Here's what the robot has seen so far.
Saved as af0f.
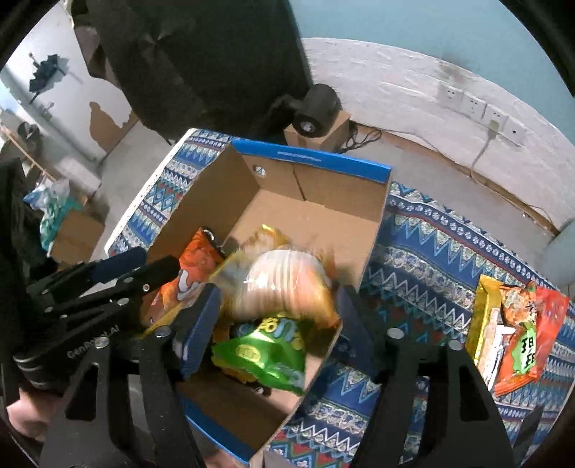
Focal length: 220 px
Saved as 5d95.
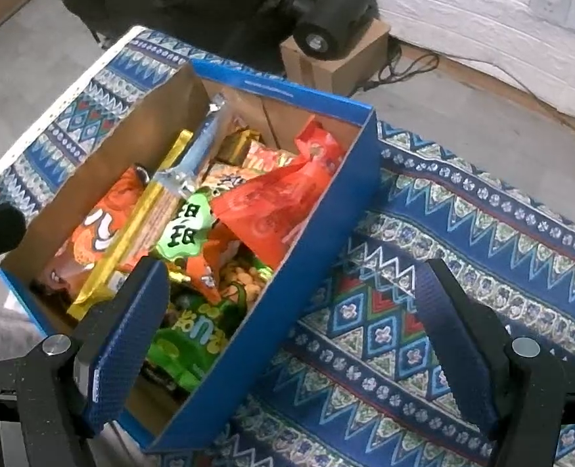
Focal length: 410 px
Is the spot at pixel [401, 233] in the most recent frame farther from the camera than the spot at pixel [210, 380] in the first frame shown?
yes
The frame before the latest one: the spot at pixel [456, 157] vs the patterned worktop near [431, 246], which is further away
the spot at pixel [456, 157]
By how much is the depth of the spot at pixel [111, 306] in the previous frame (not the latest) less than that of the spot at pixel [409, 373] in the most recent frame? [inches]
9.4 inches
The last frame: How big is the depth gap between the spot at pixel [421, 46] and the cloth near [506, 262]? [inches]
approx. 22.6 inches
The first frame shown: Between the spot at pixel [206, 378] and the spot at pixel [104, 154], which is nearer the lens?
the spot at pixel [206, 378]
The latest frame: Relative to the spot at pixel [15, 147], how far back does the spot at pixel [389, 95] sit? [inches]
approx. 14.8 inches
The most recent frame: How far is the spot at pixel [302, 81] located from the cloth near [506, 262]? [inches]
approx. 29.2 inches
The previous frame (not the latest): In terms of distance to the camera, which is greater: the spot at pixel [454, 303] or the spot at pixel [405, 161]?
the spot at pixel [405, 161]
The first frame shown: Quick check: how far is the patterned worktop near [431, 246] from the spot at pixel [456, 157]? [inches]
approx. 26.7 inches
